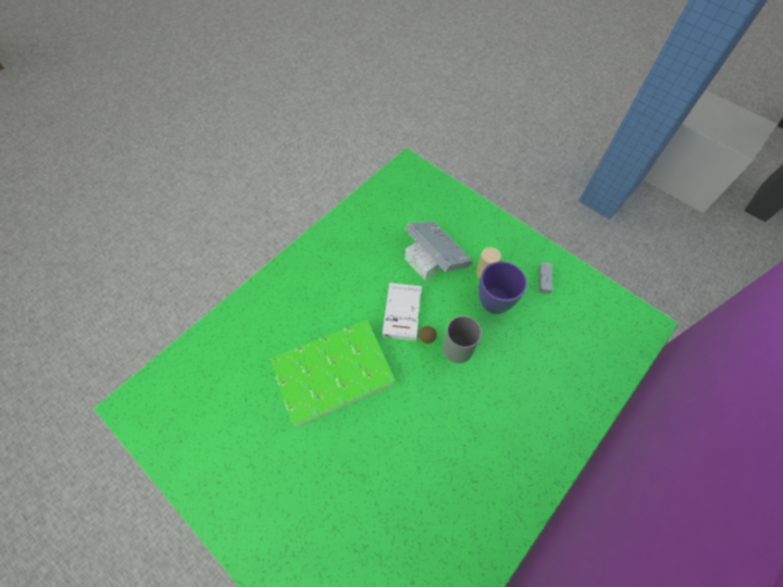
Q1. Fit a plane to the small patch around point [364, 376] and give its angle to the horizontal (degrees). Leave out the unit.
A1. 0

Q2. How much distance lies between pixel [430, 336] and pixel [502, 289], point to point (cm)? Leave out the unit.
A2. 22.3

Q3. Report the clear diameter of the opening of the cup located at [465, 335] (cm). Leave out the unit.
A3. 6.6

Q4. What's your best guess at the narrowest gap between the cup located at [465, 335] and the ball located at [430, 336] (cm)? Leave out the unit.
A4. 1.8

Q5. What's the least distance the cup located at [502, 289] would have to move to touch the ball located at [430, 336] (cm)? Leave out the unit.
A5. 12.3

